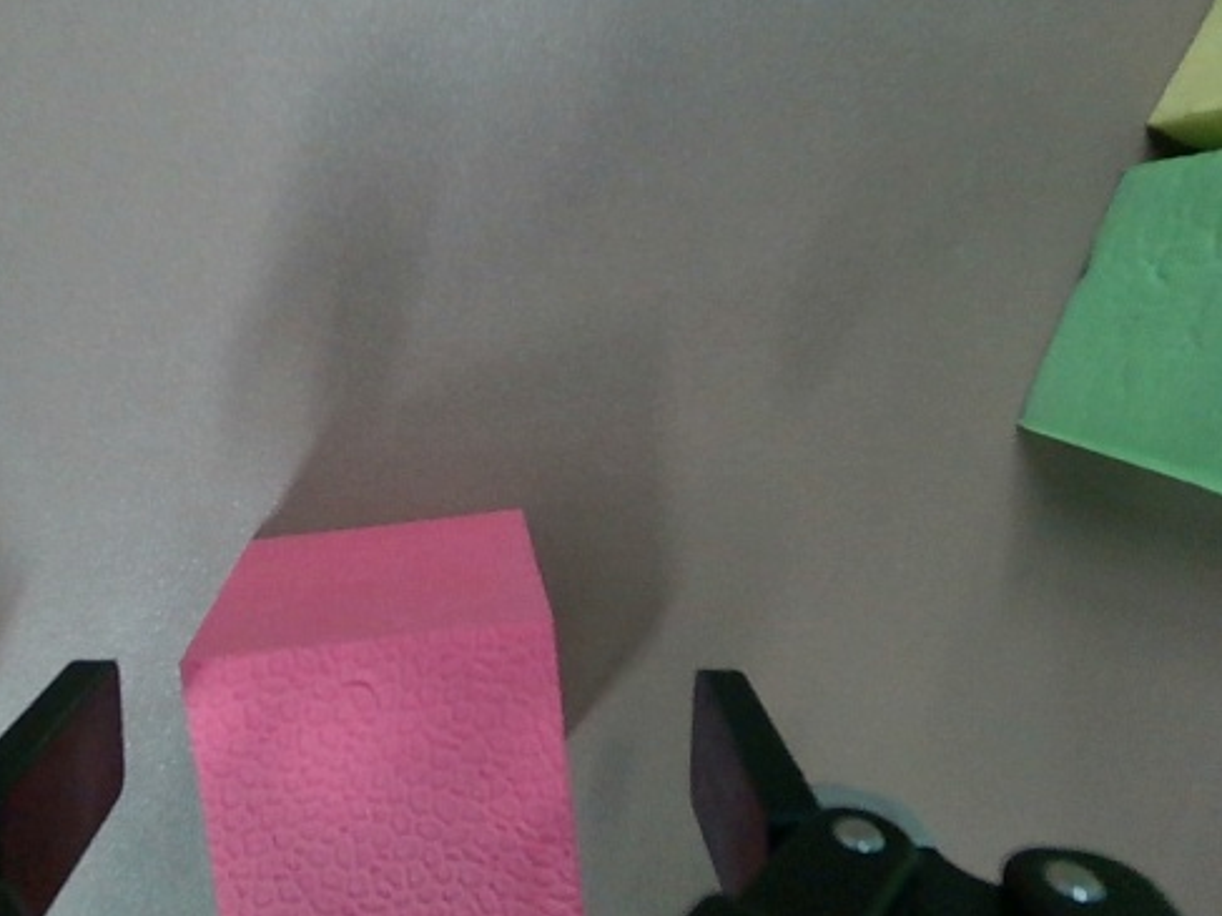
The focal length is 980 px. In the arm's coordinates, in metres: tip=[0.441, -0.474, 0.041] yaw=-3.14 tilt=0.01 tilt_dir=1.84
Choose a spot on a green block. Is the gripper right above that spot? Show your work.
Green block: at (1150, 377)
Spot straight below the gripper: (408, 717)
Offset right in the image ≈ 0.136 m
Offset up in the image ≈ 0.053 m
Image right, in the arm's axes = (cos(yaw), sin(yaw)) = (cos(-3.14), sin(-3.14)) = (-1.000, -0.002)
Image up, in the arm's axes = (-sin(yaw), cos(yaw)) = (0.002, -1.000)
Move = offset right × image right + offset up × image up = 0.136 × (-1.000, -0.002) + 0.053 × (0.002, -1.000) = (-0.136, -0.053) m
New position = tip + move = (0.441, -0.474) + (-0.136, -0.053) = (0.305, -0.527) m
Length of the move = √((-0.136)² + (-0.053)²) = 0.146 m
Lined up (within 0.02 m)? 0.146 ≥ 0.02, so no
